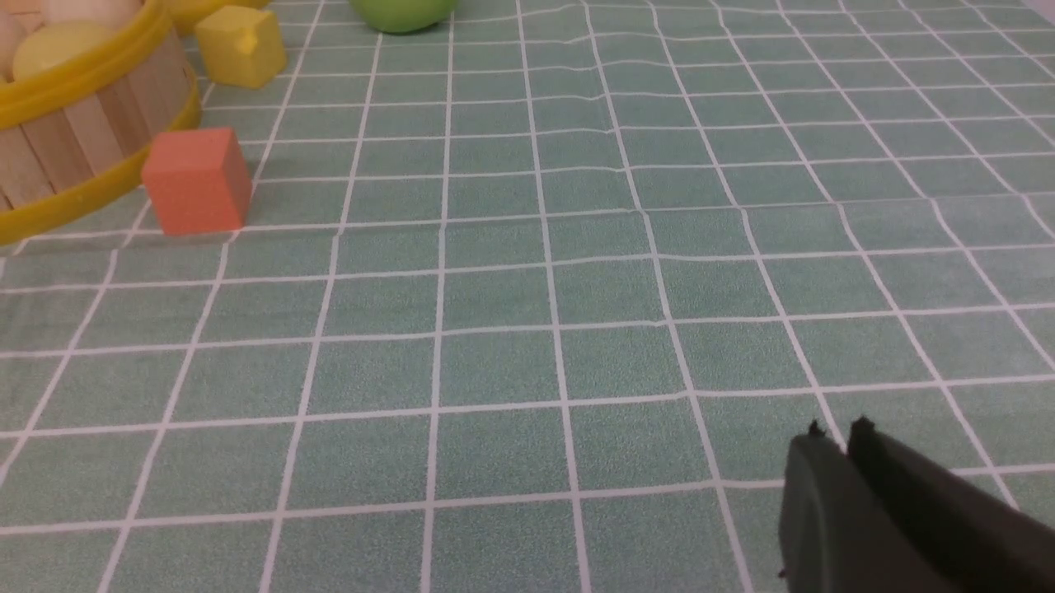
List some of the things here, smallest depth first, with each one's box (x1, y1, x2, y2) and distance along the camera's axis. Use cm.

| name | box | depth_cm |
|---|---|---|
| red cube | [142, 128, 252, 236] | 33.4 |
| wooden basket | [0, 0, 201, 245] | 34.6 |
| pale yellow ball | [12, 21, 114, 80] | 35.2 |
| yellow cube | [195, 6, 287, 89] | 43.8 |

